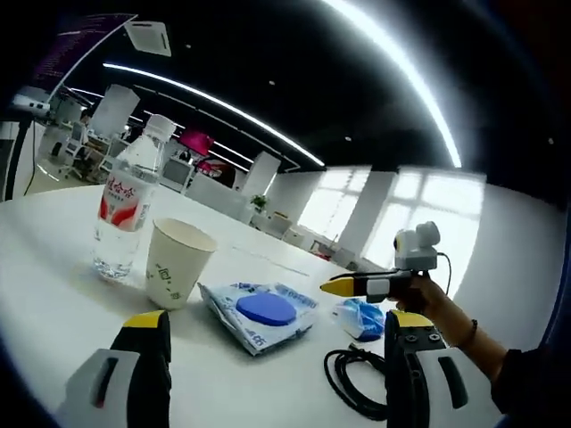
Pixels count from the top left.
Measured from the camera, the point at (364, 190) is 3.5 meters away.
Of the point at (340, 260) and the point at (215, 149), the more distant from the viewpoint is the point at (215, 149).
From the lens, the point at (313, 188) is about 5.1 meters away.
The picture puts the point at (252, 286) at a depth of 0.3 meters.
The picture puts the point at (401, 185) at a depth of 2.7 meters.
